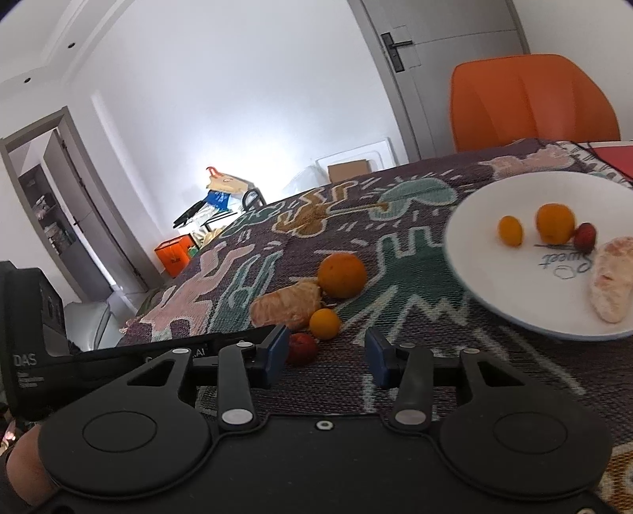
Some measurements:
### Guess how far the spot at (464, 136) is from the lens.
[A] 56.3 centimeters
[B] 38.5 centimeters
[A]

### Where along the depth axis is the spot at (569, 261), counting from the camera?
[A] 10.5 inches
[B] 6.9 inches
[B]

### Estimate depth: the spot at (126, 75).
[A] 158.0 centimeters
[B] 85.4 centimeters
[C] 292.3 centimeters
[A]

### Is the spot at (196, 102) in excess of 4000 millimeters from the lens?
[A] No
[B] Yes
[A]

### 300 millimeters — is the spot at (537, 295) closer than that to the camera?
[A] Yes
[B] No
[A]

